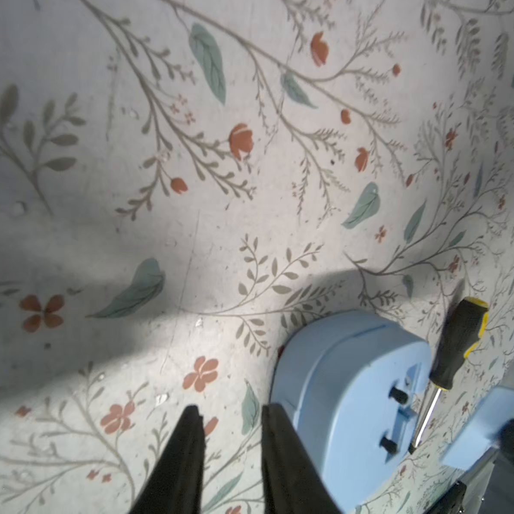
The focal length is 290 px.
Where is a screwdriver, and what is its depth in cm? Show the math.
Location: (464, 329)
Edge pixels: (410, 452), (477, 298)
Apparent span = √((477 − 410)² + (452 − 298)²) = 168 px
Physical span ≈ 15.4 cm
Distance = focal length × physical span ÷ apparent span = 290 × 15.4 ÷ 168 = 26.6 cm
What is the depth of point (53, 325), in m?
0.091
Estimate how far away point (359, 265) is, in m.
0.172
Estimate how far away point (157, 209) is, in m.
0.100
